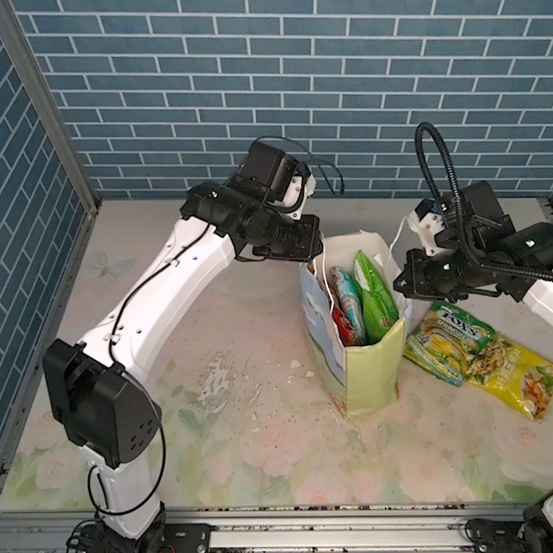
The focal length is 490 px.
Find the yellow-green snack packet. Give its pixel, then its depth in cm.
(502, 367), 91.3 cm
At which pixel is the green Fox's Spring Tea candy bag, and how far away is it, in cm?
(444, 346), 94.0 cm
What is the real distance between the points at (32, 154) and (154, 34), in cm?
36.1
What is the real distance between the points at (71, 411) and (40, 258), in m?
0.672
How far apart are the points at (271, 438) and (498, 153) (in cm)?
81.9
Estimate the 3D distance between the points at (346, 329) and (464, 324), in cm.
32.8
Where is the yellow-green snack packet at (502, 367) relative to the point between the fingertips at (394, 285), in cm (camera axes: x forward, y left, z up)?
13.7, -22.5, -16.4
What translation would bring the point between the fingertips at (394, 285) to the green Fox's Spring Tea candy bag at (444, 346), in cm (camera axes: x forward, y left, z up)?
16.3, -12.3, -13.1
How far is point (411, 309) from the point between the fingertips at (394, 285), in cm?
6.0
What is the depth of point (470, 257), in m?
0.560
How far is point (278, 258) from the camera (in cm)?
71.9
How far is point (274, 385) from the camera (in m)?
0.928
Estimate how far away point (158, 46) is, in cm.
95.7
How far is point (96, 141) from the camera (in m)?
1.124
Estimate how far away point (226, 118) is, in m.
1.085
